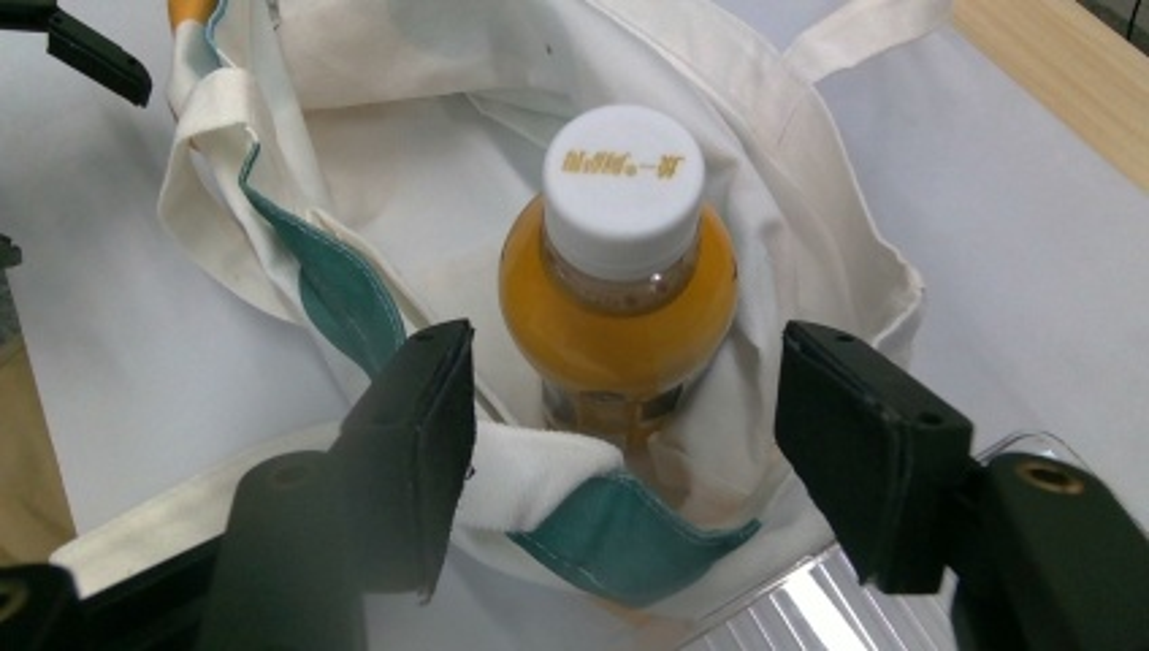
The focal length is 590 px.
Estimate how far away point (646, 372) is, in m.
0.136
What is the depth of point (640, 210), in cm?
10.2
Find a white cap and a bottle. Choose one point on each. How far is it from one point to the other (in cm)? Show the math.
White cap: pixel (624, 183), depth ≈ 10.4 cm
Bottle: pixel (616, 310), depth ≈ 12.6 cm
Gap in the image plane ≈ 2.2 cm
Depth gap = 12.6 − 10.4 = 2.2 cm
Total distance = √(gap in the image plane² + depth gap²) = √(2.2² + 2.2²) = 3.1 cm
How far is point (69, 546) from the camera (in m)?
0.175
